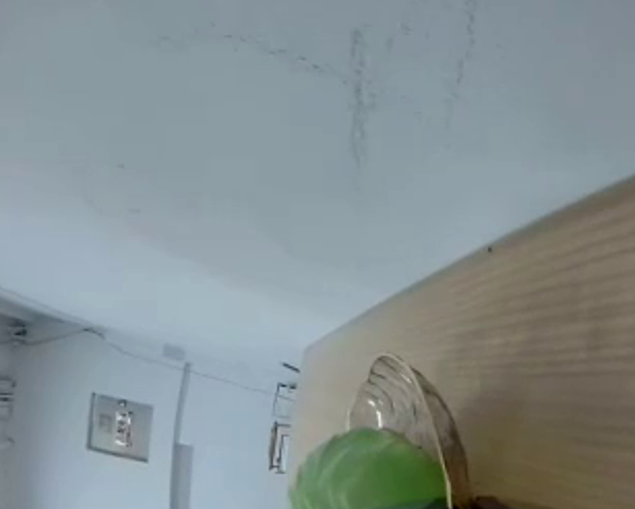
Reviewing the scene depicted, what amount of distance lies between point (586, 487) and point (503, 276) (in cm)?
12.8

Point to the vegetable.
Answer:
[346, 478]

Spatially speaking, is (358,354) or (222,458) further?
(222,458)

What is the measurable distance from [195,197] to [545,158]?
239mm

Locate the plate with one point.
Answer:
[412, 431]

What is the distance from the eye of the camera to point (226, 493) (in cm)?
238.6

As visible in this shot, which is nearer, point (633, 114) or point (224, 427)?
point (633, 114)

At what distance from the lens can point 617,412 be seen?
0.067 metres

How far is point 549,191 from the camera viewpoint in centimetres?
13.5

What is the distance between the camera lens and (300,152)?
7.33 inches

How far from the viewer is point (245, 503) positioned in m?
2.379

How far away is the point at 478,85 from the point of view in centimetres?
11.2

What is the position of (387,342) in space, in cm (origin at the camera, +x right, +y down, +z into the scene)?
(6.9, 8.9, 31.5)

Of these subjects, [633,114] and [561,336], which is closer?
[633,114]

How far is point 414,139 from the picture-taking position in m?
0.149

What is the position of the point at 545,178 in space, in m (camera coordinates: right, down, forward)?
(0.105, -0.045, 0.131)

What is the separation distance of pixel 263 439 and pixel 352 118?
298.8 cm

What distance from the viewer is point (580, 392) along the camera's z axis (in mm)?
87

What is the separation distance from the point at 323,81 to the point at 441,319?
172mm
